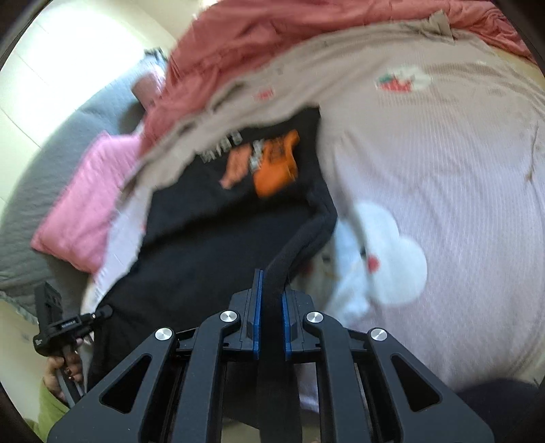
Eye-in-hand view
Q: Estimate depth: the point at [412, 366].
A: about 0.045 m
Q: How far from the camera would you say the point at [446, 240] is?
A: about 0.114 m
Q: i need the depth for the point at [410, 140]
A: about 0.171 m
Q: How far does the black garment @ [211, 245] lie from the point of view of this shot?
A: about 0.252 m
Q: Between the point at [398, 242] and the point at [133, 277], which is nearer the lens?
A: the point at [398, 242]
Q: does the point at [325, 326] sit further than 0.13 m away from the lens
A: no
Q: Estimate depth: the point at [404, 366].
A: about 0.048 m
